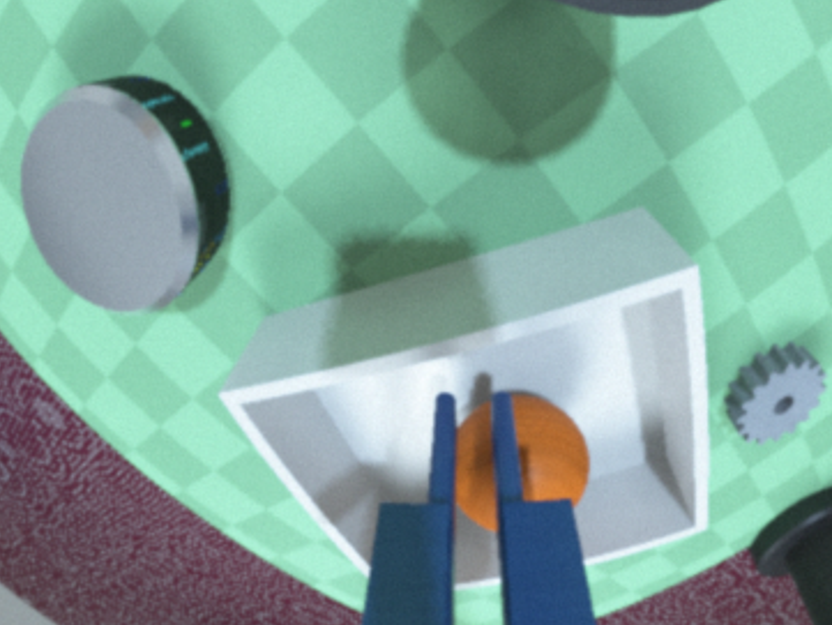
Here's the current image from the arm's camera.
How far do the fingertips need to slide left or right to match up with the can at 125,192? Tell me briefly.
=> Roughly 11.1 centimeters left for the can at 125,192.
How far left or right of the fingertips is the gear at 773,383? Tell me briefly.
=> Roughly 13.5 centimeters right for the gear at 773,383.
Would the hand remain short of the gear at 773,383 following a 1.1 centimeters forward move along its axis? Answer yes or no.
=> Yes
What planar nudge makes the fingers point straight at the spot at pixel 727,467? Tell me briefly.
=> 14.2 centimeters right and 9.4 centimeters down, roughly.
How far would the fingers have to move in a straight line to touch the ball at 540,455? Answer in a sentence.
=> It's 2.8 centimeters.
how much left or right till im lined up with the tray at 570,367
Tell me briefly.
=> Estimate: 4.0 centimeters right.
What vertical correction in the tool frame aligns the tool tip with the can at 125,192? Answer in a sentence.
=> That's 7.7 centimeters up, gripper frame.
